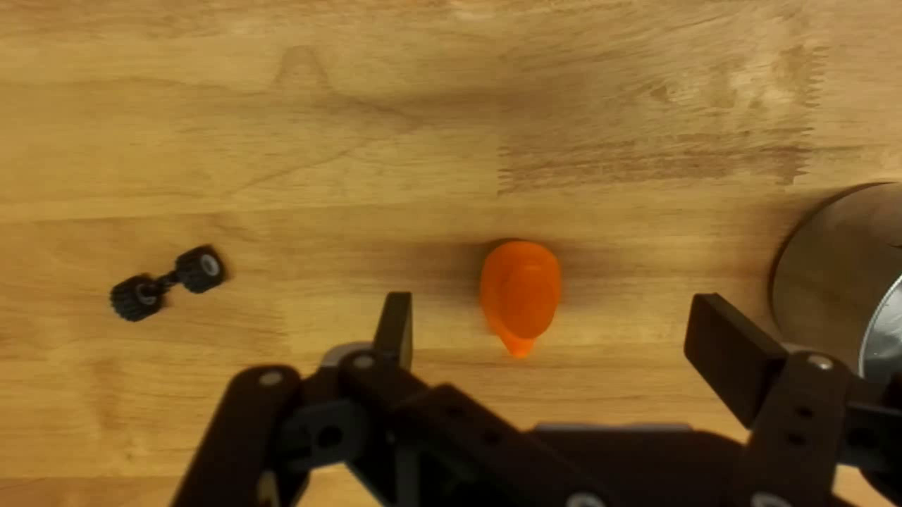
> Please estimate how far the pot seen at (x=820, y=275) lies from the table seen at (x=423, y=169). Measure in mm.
173 millimeters
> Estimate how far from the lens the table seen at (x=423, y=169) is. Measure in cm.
24 centimeters
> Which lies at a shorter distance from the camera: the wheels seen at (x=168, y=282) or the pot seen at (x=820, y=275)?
the pot
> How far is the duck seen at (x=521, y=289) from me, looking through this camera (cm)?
22 centimeters
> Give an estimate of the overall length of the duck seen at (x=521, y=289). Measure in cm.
5 centimeters
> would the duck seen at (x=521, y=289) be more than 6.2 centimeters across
no
